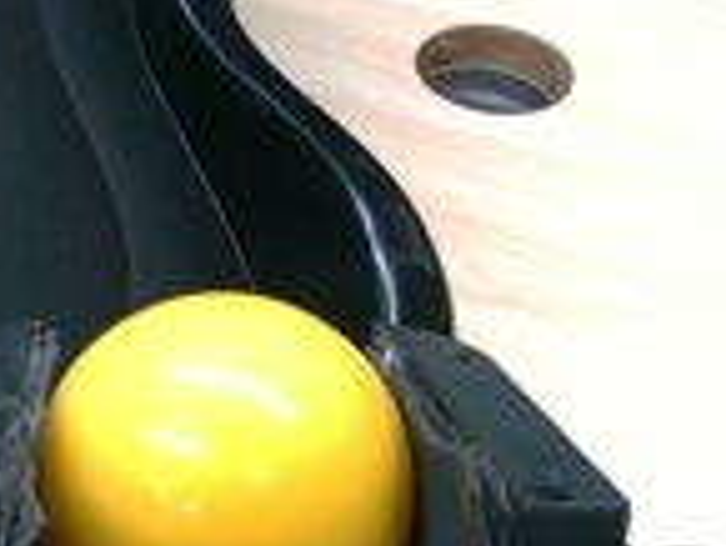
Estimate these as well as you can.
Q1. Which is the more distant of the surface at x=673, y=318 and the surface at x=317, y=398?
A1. surface at x=673, y=318

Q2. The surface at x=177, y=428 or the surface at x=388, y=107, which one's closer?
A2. surface at x=177, y=428

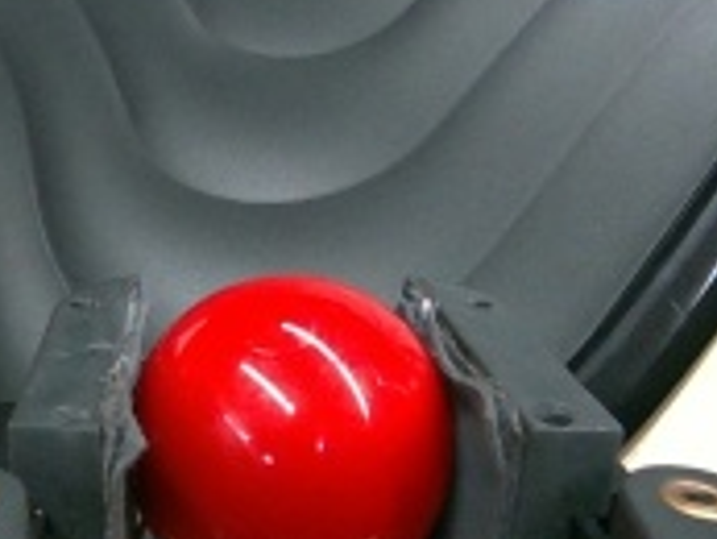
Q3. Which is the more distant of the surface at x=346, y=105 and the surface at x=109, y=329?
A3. surface at x=346, y=105

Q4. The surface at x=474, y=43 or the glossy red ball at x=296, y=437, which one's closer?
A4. glossy red ball at x=296, y=437

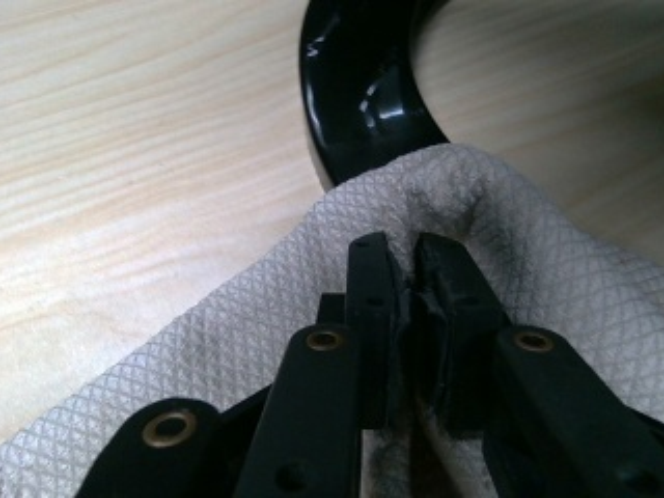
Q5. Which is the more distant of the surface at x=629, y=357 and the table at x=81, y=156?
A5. table at x=81, y=156

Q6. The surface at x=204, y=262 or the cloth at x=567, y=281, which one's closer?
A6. cloth at x=567, y=281

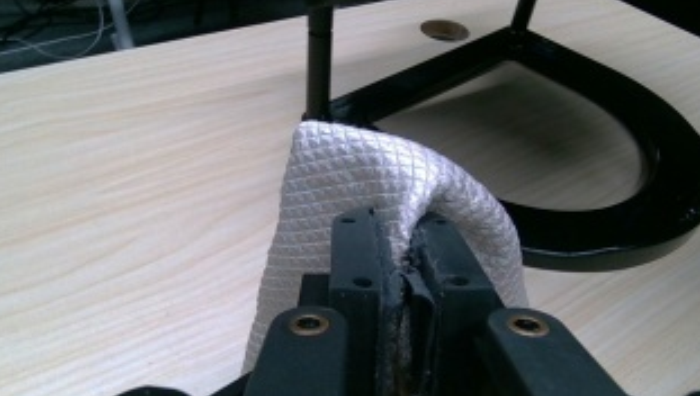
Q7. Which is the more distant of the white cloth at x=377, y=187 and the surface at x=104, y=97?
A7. surface at x=104, y=97

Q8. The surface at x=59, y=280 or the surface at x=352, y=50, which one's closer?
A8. surface at x=59, y=280

